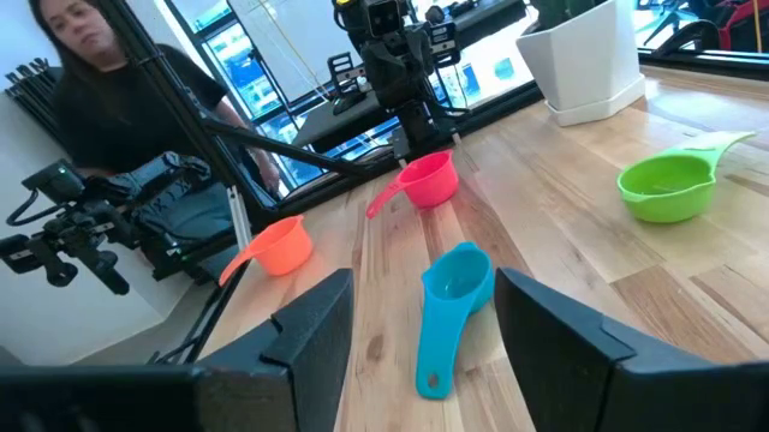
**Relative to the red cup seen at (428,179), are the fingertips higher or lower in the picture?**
In the picture, the fingertips appear lower than the red cup seen at (428,179).

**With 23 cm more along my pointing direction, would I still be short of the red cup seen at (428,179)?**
yes

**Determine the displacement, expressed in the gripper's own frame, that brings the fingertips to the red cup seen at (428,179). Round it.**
The hand-frame displacement from the fingertips to the red cup seen at (428,179) is 3 cm to the right, 7 cm down and 39 cm forward.

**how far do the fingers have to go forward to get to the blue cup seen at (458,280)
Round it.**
Around 21 cm to go.

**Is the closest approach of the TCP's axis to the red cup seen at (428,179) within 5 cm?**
no

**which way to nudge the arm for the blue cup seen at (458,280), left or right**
The answer is right.

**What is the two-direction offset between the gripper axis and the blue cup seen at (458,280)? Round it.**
The gripper should go 5 cm to the right and 12 cm down.

